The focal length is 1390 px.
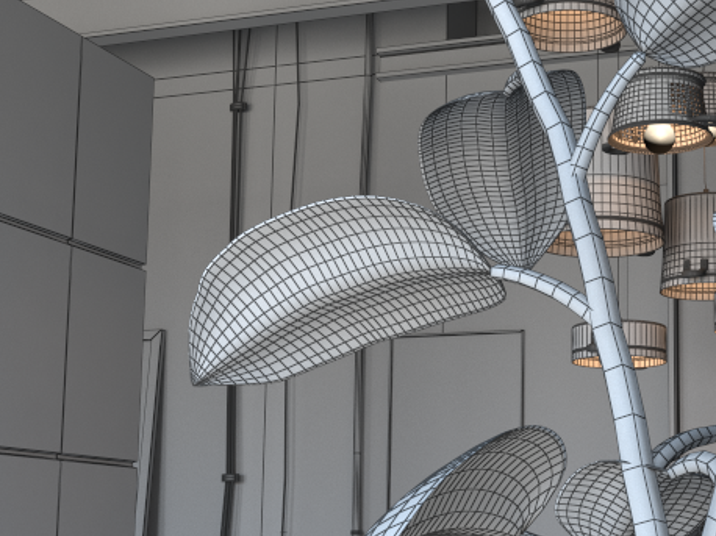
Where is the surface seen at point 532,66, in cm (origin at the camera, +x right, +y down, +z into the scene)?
(6, -7, 50)

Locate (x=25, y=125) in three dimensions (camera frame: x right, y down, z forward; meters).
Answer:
(-1.20, -0.51, 5.26)

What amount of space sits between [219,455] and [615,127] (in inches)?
163

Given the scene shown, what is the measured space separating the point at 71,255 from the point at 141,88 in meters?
0.90

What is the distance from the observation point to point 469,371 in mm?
6915

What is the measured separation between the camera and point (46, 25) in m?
5.42

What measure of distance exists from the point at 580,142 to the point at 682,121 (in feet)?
11.0

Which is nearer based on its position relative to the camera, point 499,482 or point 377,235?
point 499,482

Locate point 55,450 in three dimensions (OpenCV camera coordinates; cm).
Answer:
(-112, 68, 527)

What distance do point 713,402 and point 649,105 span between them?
240 cm

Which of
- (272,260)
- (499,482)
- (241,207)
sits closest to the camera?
(499,482)

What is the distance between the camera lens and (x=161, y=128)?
313 inches

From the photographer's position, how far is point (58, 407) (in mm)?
5309

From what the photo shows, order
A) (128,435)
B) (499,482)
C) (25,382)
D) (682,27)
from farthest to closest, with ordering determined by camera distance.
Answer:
(128,435)
(25,382)
(682,27)
(499,482)

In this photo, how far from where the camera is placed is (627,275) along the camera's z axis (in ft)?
21.3

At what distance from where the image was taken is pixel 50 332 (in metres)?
5.30

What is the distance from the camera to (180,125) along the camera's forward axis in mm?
7911

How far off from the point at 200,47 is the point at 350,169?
121 cm

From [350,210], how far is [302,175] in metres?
7.08

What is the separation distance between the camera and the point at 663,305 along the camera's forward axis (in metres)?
6.40

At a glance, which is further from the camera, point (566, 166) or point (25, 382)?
point (25, 382)

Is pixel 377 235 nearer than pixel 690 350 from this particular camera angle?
Yes

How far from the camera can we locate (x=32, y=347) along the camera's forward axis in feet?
17.0
